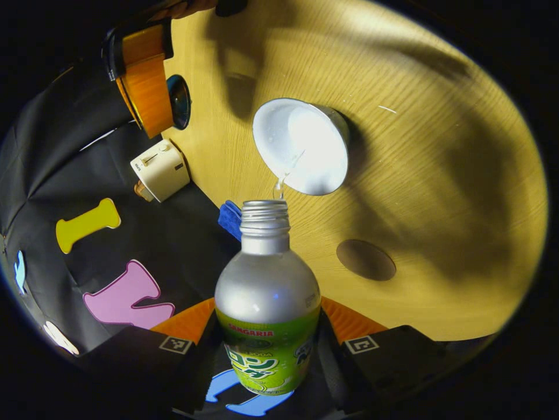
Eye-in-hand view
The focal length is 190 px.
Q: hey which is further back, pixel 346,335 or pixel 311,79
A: Between pixel 311,79 and pixel 346,335, the one that lies farther from the camera is pixel 311,79.
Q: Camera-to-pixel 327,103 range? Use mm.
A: Along the camera's viewing axis, pixel 327,103 is 131 millimetres out.
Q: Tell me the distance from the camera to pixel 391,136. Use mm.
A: From the viewpoint of this photo, pixel 391,136 is 117 millimetres away.
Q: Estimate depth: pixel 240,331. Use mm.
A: The distance from the camera to pixel 240,331 is 69 millimetres.
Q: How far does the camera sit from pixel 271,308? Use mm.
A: The camera's distance to pixel 271,308 comes out to 68 millimetres.
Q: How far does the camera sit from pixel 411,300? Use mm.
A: The z-distance from the camera to pixel 411,300 is 238 millimetres.
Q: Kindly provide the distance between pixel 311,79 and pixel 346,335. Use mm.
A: The straight-line distance between pixel 311,79 and pixel 346,335 is 201 millimetres.
